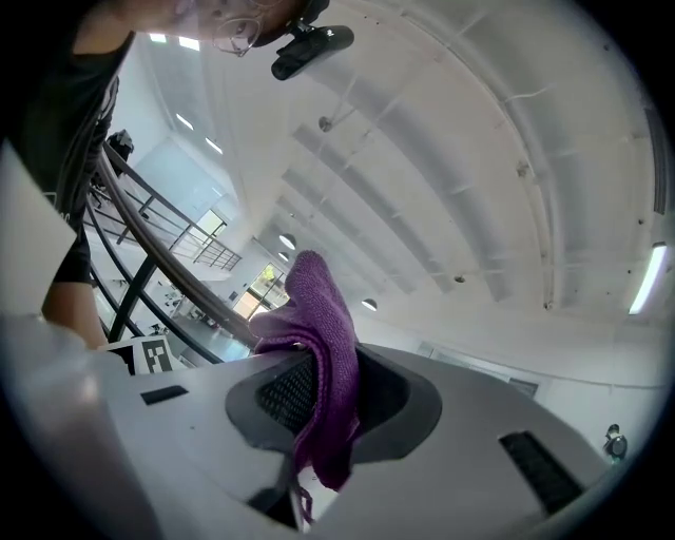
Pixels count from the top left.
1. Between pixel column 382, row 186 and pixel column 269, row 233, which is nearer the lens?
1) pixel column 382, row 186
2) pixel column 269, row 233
1
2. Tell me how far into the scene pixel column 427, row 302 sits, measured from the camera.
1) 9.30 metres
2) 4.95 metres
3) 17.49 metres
2
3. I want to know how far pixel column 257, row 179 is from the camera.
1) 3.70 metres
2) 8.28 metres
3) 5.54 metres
1
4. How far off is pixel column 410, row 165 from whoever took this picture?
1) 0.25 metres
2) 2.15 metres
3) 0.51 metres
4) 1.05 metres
2
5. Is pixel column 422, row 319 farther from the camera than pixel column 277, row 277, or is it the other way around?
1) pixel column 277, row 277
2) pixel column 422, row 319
1
